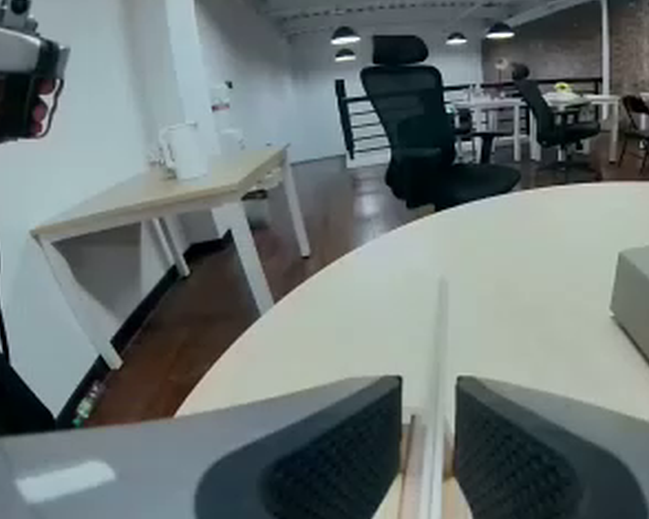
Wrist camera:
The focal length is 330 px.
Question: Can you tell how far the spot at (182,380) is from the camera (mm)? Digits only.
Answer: 1459

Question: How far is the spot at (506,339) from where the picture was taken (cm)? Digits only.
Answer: 25.5

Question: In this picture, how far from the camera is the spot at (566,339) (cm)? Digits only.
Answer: 22.9

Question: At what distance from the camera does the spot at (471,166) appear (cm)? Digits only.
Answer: 156.0

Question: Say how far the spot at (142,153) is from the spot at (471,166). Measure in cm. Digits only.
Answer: 210.2

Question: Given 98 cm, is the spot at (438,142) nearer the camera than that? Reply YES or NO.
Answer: NO

